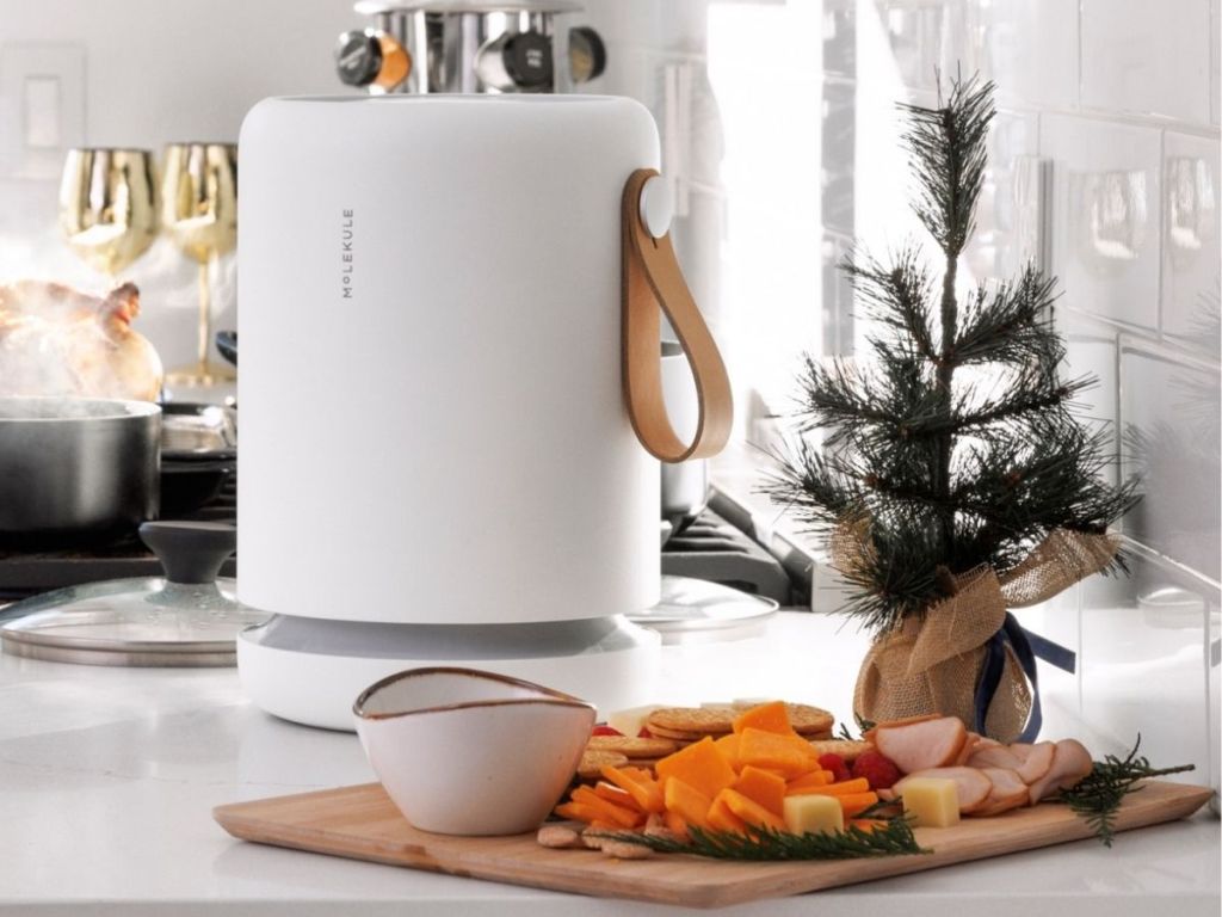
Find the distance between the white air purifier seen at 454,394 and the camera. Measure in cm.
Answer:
It's about 156.8 centimeters away.
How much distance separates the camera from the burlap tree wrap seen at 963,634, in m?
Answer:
Looks like 1.528 meters.
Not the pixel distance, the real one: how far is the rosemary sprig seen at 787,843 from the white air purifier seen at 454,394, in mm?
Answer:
It's about 343 millimeters.
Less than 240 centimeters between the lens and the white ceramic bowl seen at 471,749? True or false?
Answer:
True
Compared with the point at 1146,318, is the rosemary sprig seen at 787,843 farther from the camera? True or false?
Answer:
False
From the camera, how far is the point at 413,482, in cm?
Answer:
Its depth is about 157.4 centimeters.
